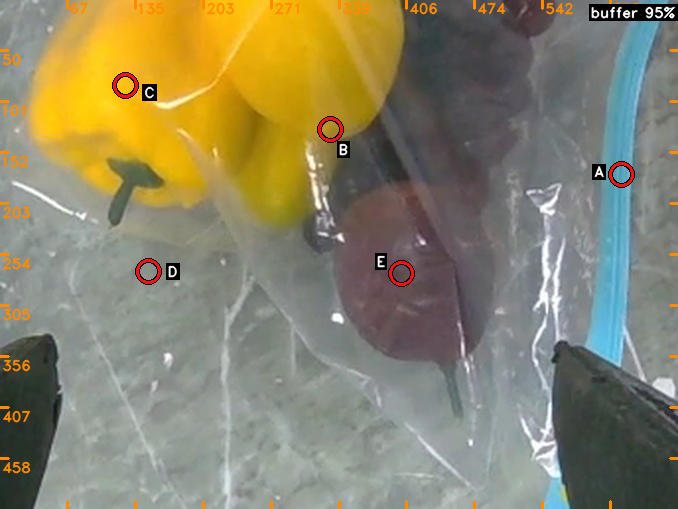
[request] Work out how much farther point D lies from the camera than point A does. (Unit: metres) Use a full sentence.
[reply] The camera's distance to point D is greater than its distance to point A by 0.121 metres.
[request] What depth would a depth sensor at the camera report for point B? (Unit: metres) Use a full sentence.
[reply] Point B is at a depth of 0.284 metres.
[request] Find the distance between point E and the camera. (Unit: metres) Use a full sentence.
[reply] Point E has a depth from the camera of 0.286 metres.
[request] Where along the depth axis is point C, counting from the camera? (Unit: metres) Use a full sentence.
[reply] Point C sits 0.274 metres from the camera.
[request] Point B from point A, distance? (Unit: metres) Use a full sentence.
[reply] Point B and point A are 0.094 metres apart.
